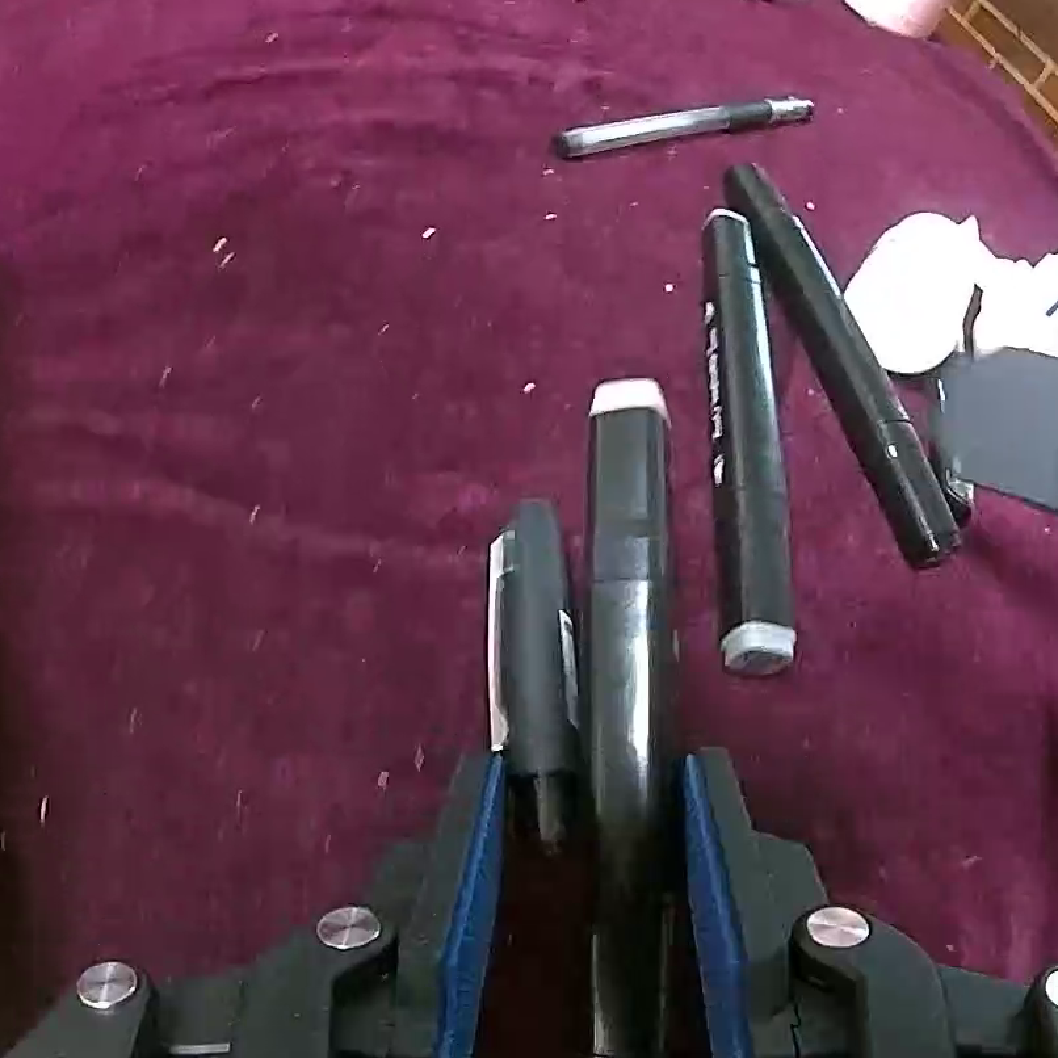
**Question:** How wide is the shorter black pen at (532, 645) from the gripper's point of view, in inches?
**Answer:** A grasp on the shorter black pen at (532, 645) requires a jaw opening of about 0.5 in.

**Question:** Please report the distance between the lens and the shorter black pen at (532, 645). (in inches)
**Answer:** From the lens, the shorter black pen at (532, 645) is about 5.1 in away.

